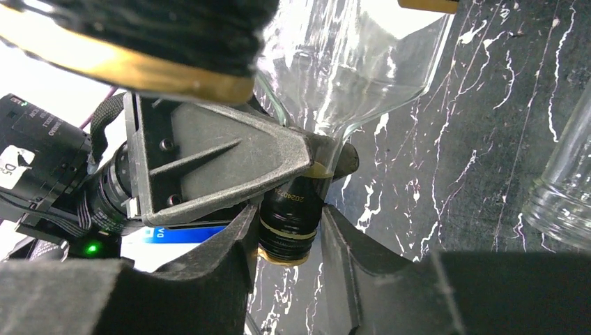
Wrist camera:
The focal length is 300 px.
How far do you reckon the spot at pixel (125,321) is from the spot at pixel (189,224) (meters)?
0.130
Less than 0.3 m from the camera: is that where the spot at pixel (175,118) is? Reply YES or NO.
YES
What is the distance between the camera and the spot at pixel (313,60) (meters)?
0.126
